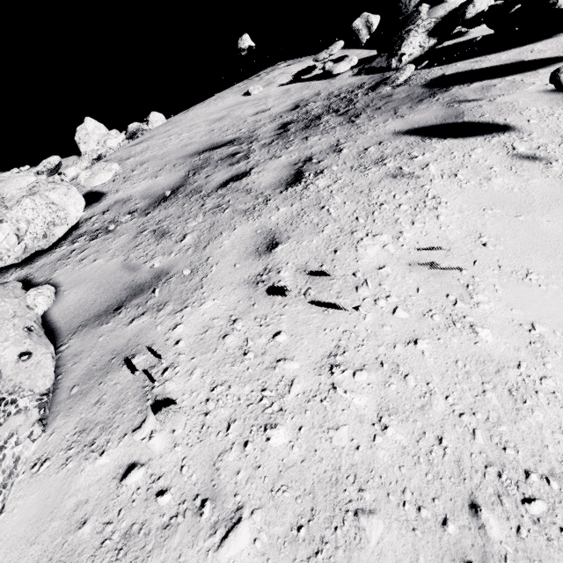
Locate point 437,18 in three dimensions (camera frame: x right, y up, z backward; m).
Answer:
(3.72, 6.25, -6.70)

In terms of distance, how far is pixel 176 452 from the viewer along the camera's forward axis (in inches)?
50.8

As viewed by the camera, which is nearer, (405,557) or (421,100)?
(405,557)

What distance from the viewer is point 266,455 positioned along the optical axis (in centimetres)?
123

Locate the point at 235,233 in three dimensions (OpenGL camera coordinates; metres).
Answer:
(-0.45, 0.47, -2.74)

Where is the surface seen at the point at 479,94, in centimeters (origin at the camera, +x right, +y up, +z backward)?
(287, 271, -408)

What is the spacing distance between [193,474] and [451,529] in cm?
100

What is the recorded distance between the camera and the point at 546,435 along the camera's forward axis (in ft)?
3.77

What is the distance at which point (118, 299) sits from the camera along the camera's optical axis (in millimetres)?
2443

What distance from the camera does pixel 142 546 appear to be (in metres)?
1.05

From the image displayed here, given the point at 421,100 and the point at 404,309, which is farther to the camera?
the point at 421,100

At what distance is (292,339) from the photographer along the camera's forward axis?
5.52 feet

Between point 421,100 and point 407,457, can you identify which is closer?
point 407,457

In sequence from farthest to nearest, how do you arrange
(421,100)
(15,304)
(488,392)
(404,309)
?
1. (421,100)
2. (15,304)
3. (404,309)
4. (488,392)

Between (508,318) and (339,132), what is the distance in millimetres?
3815

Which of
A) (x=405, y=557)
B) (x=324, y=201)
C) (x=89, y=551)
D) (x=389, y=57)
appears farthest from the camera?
(x=389, y=57)

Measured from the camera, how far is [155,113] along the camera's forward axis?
9359 millimetres

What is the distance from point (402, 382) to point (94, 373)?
1.83 m

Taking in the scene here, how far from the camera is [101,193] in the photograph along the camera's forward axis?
16.1ft

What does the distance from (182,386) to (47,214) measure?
2777 millimetres

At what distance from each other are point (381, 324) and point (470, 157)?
2194 mm

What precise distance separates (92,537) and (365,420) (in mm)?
1197

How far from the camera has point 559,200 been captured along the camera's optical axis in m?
2.21
